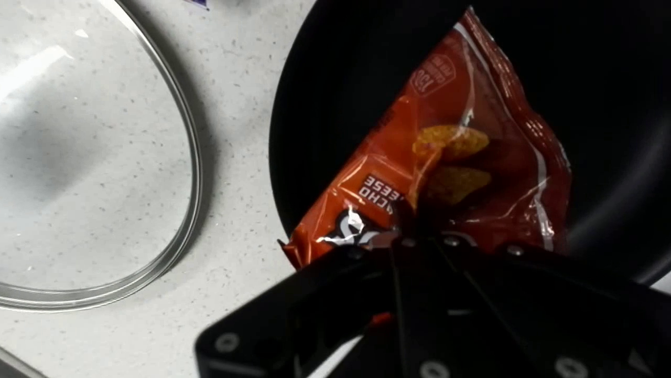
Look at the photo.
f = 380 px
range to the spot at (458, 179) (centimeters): 15.4
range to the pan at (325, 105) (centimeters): 24.3
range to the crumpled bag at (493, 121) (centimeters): 15.2
